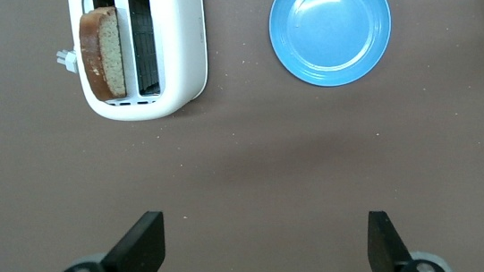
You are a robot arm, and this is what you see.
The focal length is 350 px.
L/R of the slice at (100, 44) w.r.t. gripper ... left
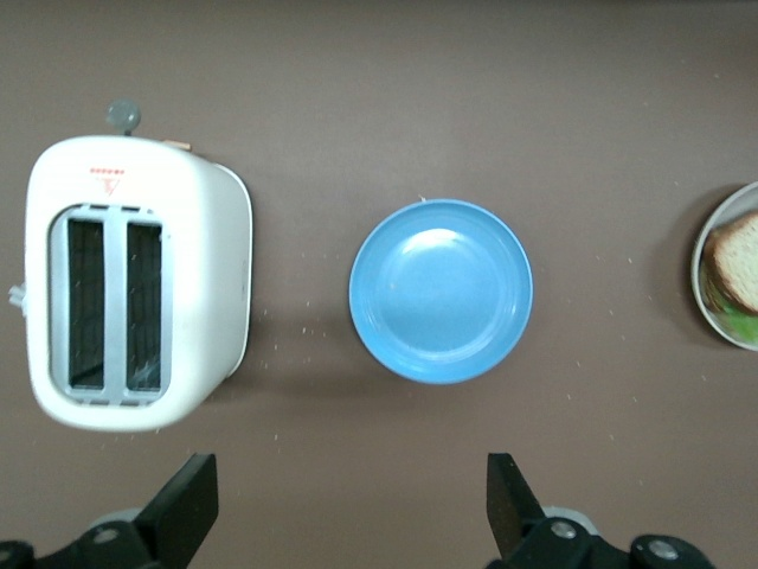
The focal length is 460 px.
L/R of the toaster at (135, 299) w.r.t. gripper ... left
